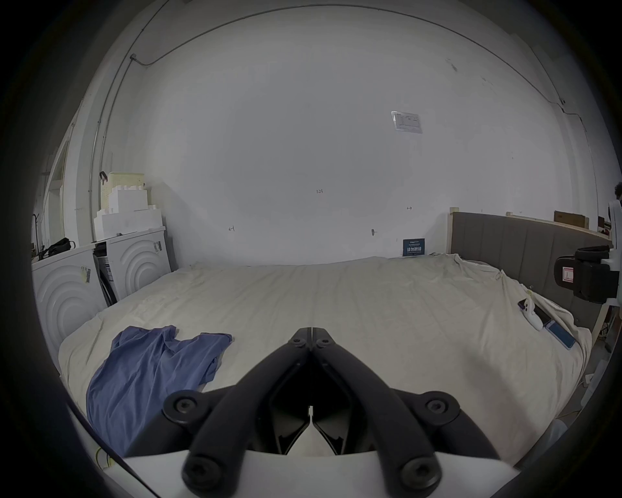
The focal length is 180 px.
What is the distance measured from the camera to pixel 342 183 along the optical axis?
3.660 ft

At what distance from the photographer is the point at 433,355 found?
32.8cm

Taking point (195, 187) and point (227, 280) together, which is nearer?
point (227, 280)

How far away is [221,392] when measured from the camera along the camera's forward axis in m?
0.055

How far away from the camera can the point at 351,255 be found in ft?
3.960

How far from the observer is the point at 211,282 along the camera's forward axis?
87.7cm

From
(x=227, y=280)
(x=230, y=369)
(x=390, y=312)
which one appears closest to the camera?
(x=230, y=369)

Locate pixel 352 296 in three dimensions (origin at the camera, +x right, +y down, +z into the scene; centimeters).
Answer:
(15.6, 17.9, 68.0)

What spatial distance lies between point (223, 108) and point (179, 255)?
49.46 inches

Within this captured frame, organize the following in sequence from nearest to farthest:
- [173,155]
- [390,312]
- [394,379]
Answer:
1. [394,379]
2. [390,312]
3. [173,155]

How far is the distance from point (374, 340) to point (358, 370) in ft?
1.396

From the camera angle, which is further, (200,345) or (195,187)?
(195,187)

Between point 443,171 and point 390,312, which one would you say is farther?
point 443,171

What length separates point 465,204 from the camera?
3.479 ft

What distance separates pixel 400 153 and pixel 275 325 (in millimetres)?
1242

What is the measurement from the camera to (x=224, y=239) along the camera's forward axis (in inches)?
49.19

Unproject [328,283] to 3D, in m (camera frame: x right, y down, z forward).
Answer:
(0.075, 0.155, 0.815)

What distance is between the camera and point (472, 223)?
0.797 metres

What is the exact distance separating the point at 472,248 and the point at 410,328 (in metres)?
0.775

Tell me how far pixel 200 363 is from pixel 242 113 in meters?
1.465

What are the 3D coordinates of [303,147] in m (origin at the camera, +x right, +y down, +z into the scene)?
(-0.054, -0.665, 1.080)

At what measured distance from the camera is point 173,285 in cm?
83.1

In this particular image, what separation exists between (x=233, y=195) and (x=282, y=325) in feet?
3.311
